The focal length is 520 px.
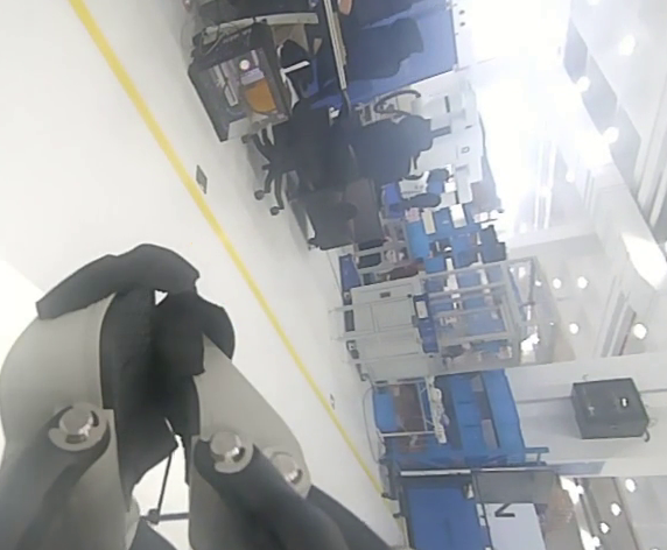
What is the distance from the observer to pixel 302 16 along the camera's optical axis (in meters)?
2.992

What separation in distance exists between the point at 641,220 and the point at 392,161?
6.584 meters

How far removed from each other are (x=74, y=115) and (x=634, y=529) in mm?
9807

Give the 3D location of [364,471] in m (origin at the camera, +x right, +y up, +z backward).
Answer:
(0.247, -2.132, -5.843)

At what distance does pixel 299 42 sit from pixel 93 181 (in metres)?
1.967

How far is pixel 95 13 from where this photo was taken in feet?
6.212

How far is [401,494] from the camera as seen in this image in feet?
24.233

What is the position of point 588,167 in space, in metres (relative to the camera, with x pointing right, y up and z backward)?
(3.452, 1.528, -9.553)

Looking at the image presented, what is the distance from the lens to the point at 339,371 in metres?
5.559

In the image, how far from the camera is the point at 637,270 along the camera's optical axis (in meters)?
9.244

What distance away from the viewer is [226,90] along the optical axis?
2.928 meters

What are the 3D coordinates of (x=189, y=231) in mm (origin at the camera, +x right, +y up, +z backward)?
(-694, 207, -2411)

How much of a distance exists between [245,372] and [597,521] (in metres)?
8.022

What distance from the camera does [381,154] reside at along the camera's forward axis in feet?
13.060

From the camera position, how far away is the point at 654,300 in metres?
9.093

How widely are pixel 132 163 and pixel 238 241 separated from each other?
1.184 meters

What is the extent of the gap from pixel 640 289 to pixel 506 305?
347.9 cm

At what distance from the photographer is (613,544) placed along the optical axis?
8.930 meters
